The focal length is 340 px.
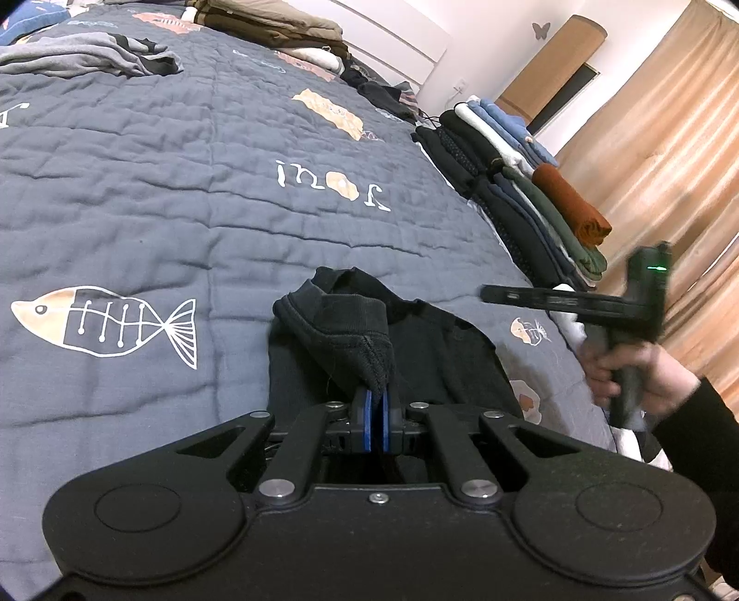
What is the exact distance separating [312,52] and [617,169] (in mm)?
1487

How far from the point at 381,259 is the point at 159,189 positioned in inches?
10.48

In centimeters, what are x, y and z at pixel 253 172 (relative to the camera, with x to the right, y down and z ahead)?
(-15.1, -15.8, 37.0)

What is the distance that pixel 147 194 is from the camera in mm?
245

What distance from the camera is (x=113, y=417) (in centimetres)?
13.9

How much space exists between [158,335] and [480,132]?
0.936 m

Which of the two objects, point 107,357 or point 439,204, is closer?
point 107,357

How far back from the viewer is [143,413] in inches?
6.05

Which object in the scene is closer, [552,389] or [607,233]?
[552,389]

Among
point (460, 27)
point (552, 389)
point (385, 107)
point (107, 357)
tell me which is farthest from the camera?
point (460, 27)

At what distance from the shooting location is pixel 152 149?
286mm

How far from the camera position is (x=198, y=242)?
255mm

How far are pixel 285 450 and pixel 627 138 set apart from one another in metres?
1.948

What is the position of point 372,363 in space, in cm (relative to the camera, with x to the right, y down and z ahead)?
(-0.4, 2.4, 14.7)

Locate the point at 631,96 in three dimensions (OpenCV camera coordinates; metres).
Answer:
(1.328, -1.114, 1.223)

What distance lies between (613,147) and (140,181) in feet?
6.248

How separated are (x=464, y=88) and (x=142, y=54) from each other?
1881mm

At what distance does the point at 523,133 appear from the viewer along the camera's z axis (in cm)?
77.8

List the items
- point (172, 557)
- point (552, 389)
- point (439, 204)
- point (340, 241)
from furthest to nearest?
1. point (439, 204)
2. point (552, 389)
3. point (340, 241)
4. point (172, 557)

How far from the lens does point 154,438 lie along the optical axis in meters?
0.149

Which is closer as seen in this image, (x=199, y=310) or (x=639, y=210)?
(x=199, y=310)

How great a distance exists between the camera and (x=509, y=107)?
5.768 feet

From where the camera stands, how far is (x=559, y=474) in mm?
61
